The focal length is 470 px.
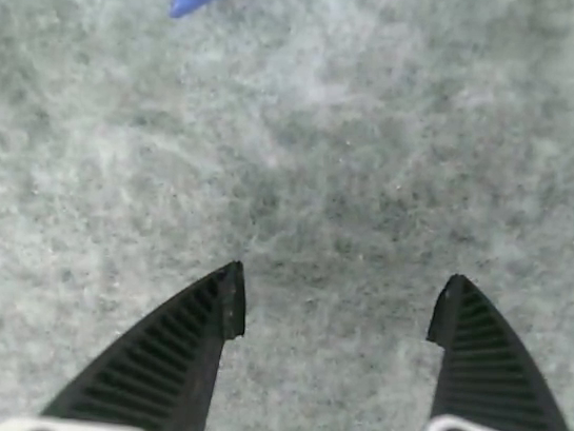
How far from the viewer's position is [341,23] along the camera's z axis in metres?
0.114

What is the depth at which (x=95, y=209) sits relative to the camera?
0.396ft

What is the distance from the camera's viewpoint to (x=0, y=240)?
121 millimetres

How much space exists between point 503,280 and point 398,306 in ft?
0.096

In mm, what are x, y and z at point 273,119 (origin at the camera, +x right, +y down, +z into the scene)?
(-3, -24, 118)

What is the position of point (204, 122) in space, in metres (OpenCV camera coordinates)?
(-0.020, -0.023, 0.117)

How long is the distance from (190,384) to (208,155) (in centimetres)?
5.5

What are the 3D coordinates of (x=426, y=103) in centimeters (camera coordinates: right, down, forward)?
(3.5, -2.8, 11.9)

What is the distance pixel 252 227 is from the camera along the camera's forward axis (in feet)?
0.407

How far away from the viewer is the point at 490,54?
11.7 cm

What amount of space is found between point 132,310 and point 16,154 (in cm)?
4.9

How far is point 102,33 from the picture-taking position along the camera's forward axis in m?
0.111

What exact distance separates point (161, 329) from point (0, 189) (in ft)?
0.193

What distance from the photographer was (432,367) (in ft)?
0.443

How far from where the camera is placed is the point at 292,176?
4.79 inches

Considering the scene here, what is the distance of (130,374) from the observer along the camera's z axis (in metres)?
0.087

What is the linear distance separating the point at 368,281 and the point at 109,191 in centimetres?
7.2
